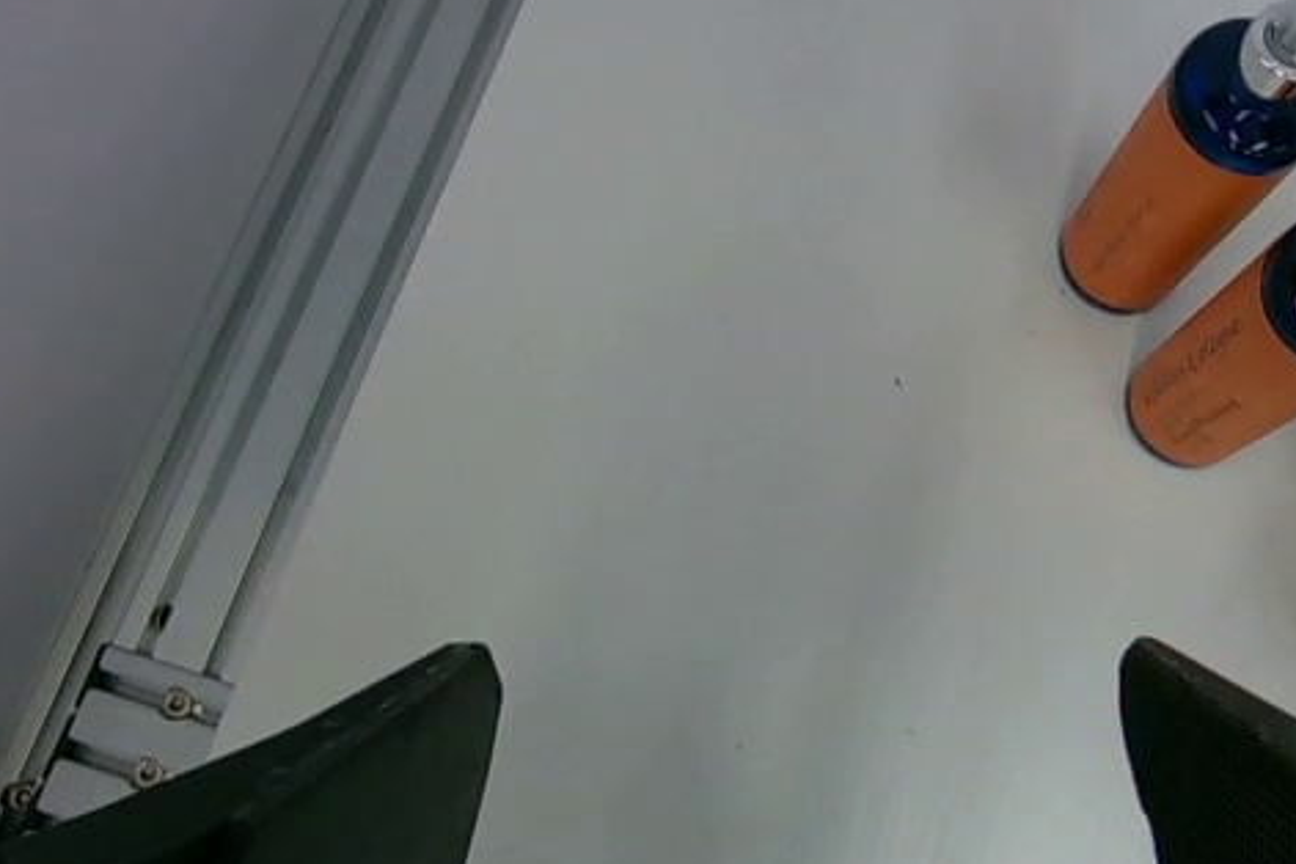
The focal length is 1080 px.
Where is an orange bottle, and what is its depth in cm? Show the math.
Pixel: (1239, 114)
Endpoints: (1162, 84), (1268, 192)
Apparent size = √((1268 - 1162)² + (192 - 84)²) = 151 px
Real size ≈ 5.3 cm
Depth = focal length × real size / apparent size = 1080 × 5.3 / 151 = 37.9 cm
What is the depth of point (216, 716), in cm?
43.3
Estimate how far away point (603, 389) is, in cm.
46.3
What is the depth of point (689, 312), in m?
0.473
